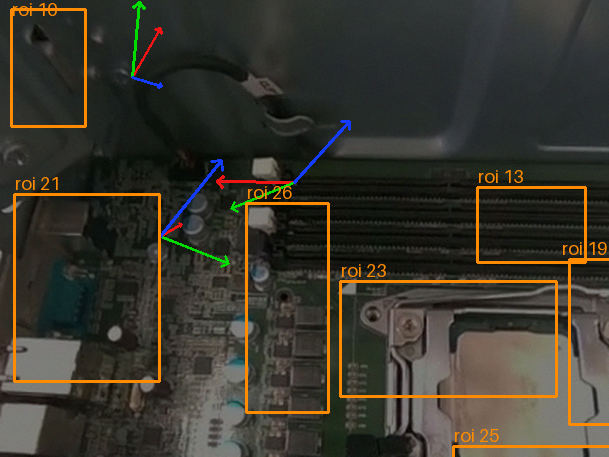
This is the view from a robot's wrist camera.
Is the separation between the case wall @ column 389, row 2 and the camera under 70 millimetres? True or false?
false
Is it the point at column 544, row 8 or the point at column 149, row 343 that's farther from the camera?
The point at column 149, row 343, I'd say.
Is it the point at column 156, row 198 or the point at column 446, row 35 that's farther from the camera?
Farther: the point at column 156, row 198
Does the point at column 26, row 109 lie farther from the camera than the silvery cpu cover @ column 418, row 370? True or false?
false
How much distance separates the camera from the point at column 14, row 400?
Depth: 185 millimetres.
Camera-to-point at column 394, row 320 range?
It's 204 millimetres away.
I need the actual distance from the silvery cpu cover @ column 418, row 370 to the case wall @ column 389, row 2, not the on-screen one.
It comes to 115 millimetres.
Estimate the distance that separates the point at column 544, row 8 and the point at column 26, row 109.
approx 142 millimetres
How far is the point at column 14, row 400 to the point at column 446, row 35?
Around 170 millimetres.
